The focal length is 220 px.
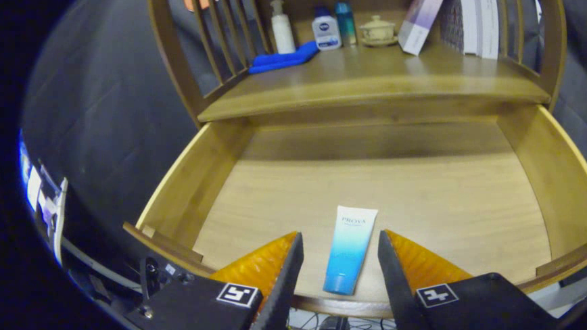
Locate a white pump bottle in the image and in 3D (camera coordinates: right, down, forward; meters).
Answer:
(282,27), at (-0.051, -0.381, 0.434)

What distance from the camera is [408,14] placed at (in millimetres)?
321

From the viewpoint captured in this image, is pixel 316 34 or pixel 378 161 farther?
pixel 316 34

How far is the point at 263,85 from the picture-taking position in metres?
0.360

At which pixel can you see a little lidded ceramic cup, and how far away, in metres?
(377, 30), 0.347 metres

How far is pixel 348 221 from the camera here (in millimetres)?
239

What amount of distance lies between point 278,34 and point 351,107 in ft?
1.021

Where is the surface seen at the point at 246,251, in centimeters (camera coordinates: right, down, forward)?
(-6.6, 12.6, 25.5)

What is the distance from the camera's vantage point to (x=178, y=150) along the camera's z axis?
1107mm

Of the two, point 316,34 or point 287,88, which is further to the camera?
point 316,34

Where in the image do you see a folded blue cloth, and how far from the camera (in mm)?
[283,59], 415 mm

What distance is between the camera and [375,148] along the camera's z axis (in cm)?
32.2

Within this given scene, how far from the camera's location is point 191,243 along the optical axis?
281 mm

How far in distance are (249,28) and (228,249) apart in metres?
0.526

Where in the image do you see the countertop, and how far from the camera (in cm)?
[373,84], 24.3 cm

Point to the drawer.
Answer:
[573,172]

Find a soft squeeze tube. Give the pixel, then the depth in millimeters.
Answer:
[349, 249], 209 millimeters

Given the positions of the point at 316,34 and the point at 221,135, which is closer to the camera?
the point at 221,135

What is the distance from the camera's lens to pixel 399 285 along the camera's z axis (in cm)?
7.8

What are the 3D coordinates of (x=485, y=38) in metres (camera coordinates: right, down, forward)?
(0.319, -0.255, 0.197)

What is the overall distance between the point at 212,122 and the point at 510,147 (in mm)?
504

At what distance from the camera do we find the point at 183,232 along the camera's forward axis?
27.5cm

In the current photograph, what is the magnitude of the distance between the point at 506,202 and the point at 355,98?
0.826ft
